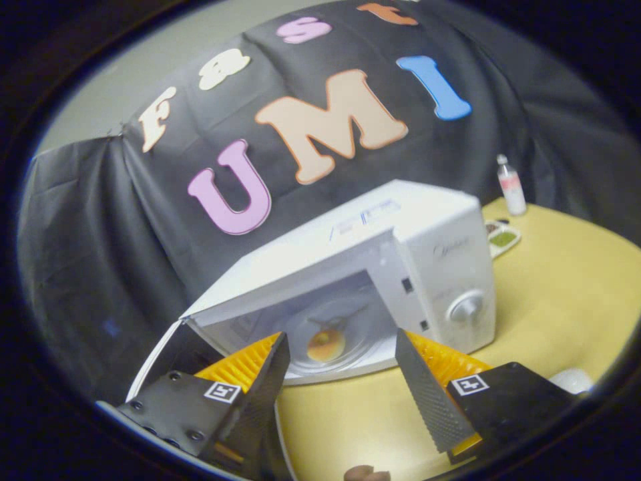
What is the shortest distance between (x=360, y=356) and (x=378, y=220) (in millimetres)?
239

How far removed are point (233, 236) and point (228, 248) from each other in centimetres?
4.9

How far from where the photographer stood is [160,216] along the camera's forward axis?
23.09 inches

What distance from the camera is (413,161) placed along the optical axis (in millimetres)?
557

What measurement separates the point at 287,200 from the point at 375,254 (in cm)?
45.5

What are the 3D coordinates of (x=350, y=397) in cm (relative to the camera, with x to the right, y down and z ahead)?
(4.3, 29.0, 25.8)

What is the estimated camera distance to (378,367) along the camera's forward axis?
26.7cm

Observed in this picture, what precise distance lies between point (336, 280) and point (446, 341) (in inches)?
6.55

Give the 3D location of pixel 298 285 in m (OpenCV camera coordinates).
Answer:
(-0.024, 0.054, 0.220)

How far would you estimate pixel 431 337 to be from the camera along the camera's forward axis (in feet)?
0.767

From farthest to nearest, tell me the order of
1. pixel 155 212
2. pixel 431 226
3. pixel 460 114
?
1. pixel 155 212
2. pixel 460 114
3. pixel 431 226

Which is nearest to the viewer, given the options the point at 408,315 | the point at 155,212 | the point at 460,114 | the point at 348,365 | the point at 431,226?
the point at 431,226

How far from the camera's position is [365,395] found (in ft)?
0.818

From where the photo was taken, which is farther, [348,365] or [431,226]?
[348,365]

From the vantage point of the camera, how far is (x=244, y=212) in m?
0.606

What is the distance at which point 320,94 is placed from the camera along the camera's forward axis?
50.7cm

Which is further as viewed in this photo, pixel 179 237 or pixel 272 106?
pixel 179 237

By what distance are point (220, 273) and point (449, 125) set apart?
93.1 cm

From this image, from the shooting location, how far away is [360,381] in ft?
0.934

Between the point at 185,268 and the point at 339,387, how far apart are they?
63.4 centimetres

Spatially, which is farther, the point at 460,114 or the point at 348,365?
the point at 460,114

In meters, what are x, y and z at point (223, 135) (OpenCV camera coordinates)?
(-0.312, -0.373, 0.547)

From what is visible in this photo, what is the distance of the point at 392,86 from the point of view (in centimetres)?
47.2
